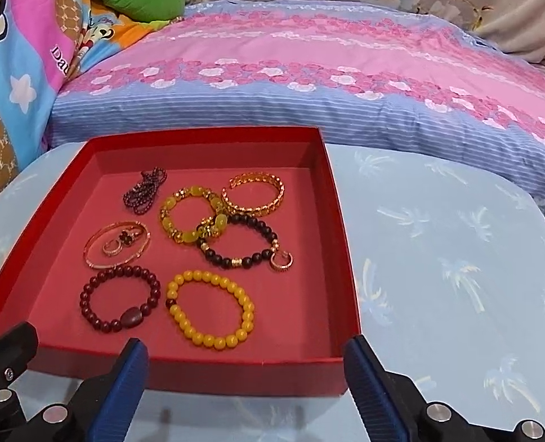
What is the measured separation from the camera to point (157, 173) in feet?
1.076

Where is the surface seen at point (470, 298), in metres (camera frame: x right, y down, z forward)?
(0.157, 0.057, 0.238)

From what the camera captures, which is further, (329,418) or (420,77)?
(420,77)

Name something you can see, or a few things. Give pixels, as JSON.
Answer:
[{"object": "black bead bracelet", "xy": [239, 262]}, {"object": "thin gold hoop", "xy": [98, 261]}, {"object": "chunky yellow-gold bracelet", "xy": [182, 233]}, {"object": "gold bangle", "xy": [250, 211]}, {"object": "dark chain", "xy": [143, 197]}]

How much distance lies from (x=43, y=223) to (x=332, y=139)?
33.9cm

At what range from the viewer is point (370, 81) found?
482 millimetres

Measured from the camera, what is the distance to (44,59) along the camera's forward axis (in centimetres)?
42.4

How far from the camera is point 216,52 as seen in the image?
578 millimetres

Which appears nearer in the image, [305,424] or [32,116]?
[305,424]

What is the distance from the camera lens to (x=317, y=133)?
1.073ft

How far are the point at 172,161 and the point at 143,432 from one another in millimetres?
264

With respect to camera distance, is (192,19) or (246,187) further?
(192,19)

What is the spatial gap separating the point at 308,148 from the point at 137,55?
45.9 cm

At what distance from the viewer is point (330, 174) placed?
26.7cm

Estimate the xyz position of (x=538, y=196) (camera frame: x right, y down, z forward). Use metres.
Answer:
(0.383, -0.046, 0.395)

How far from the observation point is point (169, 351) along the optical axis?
0.206m

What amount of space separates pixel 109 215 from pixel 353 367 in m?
0.279

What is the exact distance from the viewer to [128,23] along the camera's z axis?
2.342ft
